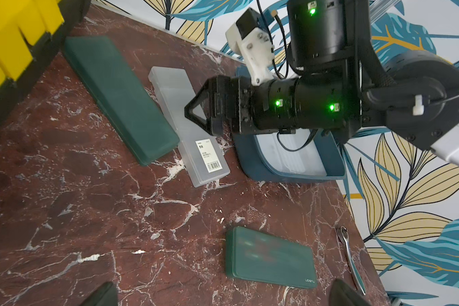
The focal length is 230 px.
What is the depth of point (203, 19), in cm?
54.9
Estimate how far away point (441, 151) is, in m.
0.199
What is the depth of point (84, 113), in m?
0.312
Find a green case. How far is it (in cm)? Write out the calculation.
Location: (95, 59)
Edge pixels: (80, 37), (162, 155)
Span in pixels = sqrt((162 - 80)**2 + (155 - 37)**2) = 144 px
Real span ~ 19.7 cm
Distance = focal length * real span / span in pixels = 230 * 19.7 / 144 = 31.5 cm
